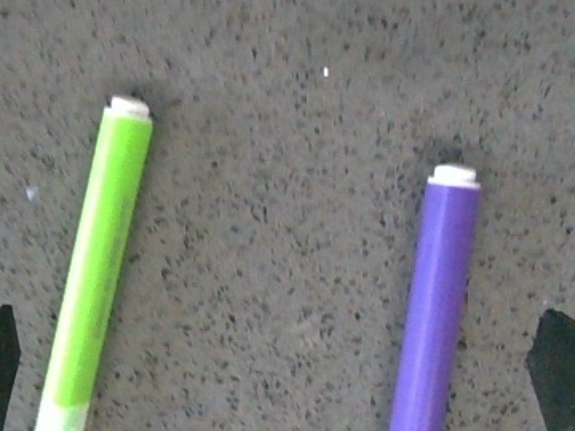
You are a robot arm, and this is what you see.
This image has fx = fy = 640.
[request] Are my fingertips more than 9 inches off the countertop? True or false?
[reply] false
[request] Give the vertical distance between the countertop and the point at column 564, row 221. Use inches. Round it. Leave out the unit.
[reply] 0
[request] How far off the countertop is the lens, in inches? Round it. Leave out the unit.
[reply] 8
